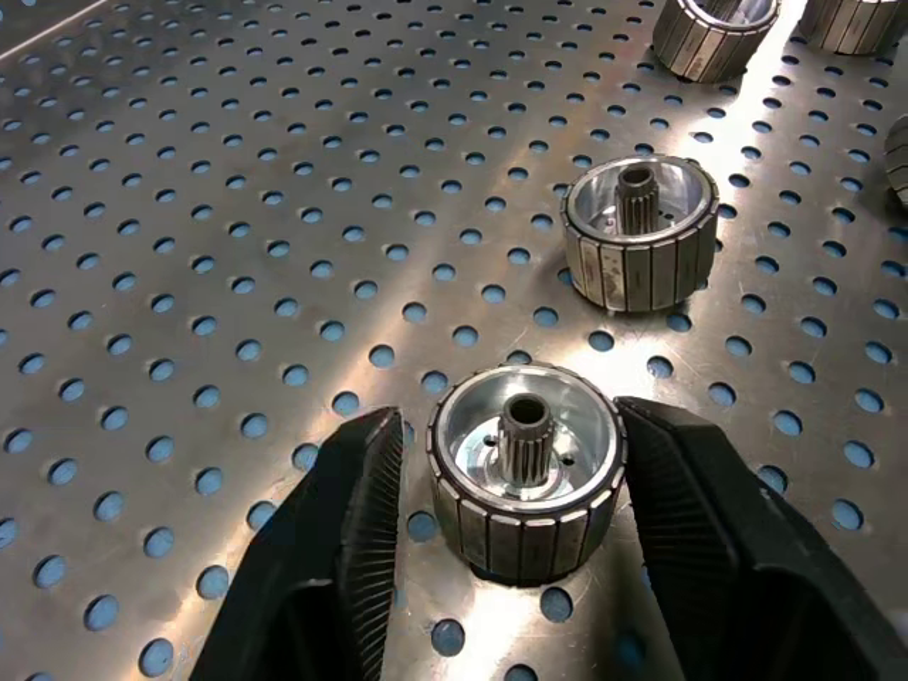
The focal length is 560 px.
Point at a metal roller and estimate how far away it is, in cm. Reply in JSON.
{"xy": [525, 470], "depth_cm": 9.8}
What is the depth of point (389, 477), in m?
0.108
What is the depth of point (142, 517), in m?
0.118
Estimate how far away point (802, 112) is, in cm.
18.7
